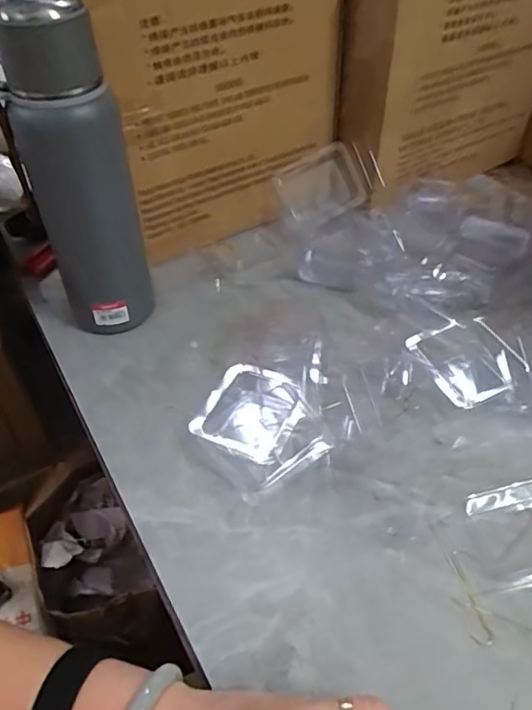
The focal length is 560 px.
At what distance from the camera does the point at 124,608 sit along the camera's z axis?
0.660 m

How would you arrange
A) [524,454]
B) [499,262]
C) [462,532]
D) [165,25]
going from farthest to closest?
[499,262] > [165,25] > [524,454] > [462,532]

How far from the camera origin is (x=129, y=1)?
471 millimetres

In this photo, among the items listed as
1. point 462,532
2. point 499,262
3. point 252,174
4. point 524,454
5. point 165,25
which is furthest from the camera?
point 252,174

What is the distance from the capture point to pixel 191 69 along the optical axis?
54.2 centimetres

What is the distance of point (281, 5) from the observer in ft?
1.818

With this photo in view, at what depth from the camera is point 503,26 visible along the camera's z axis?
0.648 meters

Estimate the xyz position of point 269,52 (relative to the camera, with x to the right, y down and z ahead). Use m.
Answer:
(0.003, -0.303, 0.580)

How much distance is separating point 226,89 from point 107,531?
55.8 cm

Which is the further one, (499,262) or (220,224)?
(220,224)

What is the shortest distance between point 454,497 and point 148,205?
41.1cm

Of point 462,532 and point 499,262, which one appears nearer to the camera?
point 462,532

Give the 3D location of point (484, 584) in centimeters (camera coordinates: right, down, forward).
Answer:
(14.7, 15.5, 37.6)

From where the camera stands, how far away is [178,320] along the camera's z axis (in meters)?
0.575

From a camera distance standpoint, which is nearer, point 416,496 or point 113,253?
point 416,496

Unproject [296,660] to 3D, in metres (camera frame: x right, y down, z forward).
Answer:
(0.019, 0.189, 0.344)

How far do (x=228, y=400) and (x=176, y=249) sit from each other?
241mm

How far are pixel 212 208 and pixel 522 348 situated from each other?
0.359 m

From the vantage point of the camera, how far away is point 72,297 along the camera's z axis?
561 mm

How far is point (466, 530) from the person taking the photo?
405mm

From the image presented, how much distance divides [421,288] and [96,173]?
0.324 metres

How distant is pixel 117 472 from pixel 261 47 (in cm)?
43.2

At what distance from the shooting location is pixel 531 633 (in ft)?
1.157
